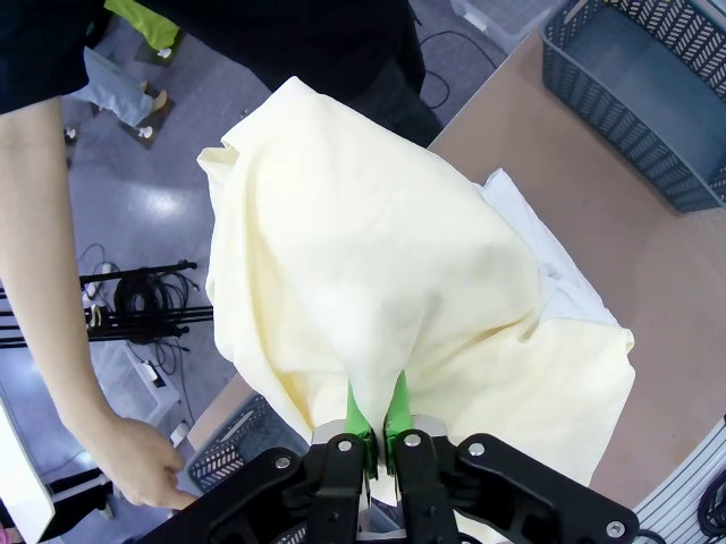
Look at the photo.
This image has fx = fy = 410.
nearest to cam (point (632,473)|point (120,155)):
Point (632,473)
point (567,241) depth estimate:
48.3 centimeters
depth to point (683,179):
35.9 centimeters
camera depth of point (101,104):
147.2 centimeters
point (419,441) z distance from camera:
10.1 centimeters
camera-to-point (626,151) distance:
43.8 centimeters
